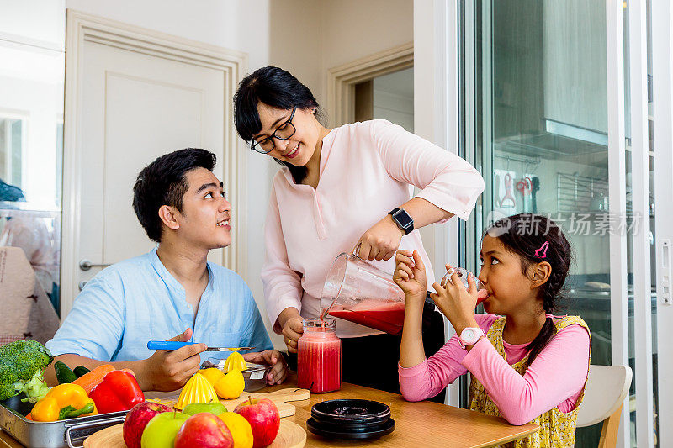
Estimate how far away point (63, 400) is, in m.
1.055
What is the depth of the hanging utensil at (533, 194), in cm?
243.9
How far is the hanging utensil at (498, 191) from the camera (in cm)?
258.2
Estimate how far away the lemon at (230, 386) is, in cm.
132.3
